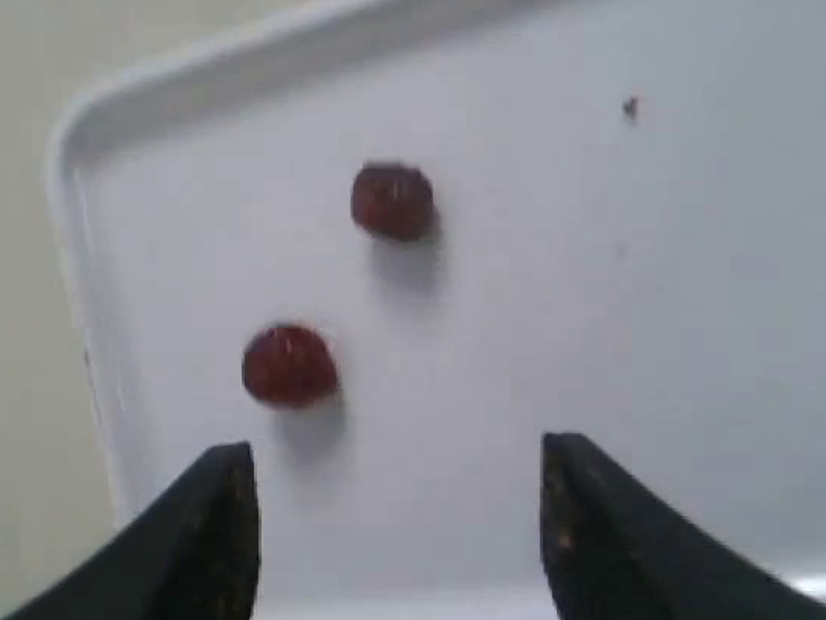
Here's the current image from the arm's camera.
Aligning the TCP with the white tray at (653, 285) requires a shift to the right.
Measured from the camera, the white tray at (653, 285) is 21.3 centimetres away.
